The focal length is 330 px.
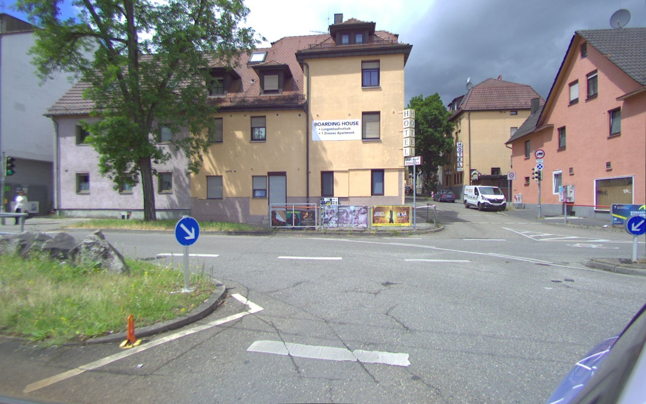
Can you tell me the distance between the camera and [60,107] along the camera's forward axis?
62.0ft

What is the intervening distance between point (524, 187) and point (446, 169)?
2157 centimetres

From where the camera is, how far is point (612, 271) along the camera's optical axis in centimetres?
669

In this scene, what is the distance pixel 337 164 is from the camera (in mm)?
17051

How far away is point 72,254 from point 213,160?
12674 millimetres

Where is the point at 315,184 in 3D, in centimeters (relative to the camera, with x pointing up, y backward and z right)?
(68, -1718, -17)

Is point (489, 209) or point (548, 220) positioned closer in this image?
point (548, 220)

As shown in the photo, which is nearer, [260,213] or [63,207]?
[260,213]

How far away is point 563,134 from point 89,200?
98.3 feet

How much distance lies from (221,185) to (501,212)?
742 inches

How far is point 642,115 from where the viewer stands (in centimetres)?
1611

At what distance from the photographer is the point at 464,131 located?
135 feet

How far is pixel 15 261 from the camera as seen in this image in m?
5.91

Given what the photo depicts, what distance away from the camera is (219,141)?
58.2 ft

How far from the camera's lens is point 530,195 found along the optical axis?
26.8m

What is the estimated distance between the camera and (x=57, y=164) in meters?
18.9

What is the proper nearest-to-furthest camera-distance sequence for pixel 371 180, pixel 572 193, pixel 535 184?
pixel 371 180
pixel 572 193
pixel 535 184

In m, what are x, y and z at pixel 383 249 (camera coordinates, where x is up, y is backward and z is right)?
(-1.36, -9.14, 1.77)

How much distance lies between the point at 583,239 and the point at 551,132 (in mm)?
14969

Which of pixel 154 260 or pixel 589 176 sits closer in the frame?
pixel 154 260

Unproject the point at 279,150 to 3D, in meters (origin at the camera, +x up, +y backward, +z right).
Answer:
(2.39, -17.41, -2.04)

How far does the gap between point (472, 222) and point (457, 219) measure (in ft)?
4.52

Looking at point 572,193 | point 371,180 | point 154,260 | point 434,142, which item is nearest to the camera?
point 154,260
